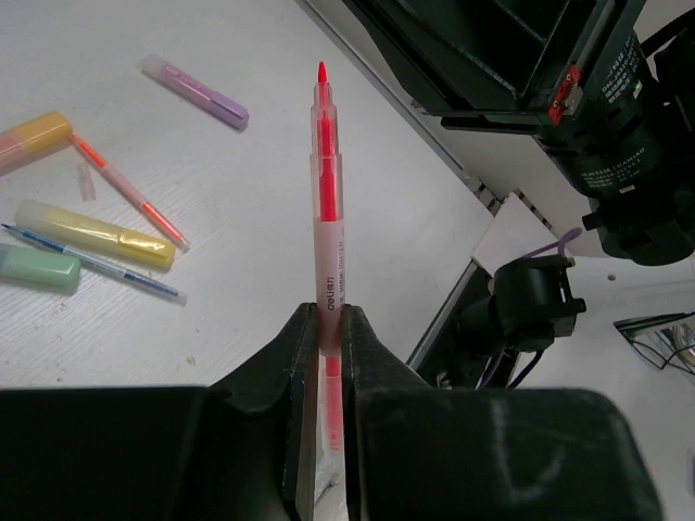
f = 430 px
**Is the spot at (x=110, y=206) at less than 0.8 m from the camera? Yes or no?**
yes

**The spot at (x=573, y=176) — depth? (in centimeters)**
approx. 22.9 cm

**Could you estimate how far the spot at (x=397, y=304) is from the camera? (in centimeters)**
approx. 49.1 cm

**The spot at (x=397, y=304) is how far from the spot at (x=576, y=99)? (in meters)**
approx. 0.360 m

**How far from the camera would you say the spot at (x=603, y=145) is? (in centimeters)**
approx. 19.9 cm

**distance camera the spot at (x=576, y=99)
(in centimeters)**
approx. 14.6 cm

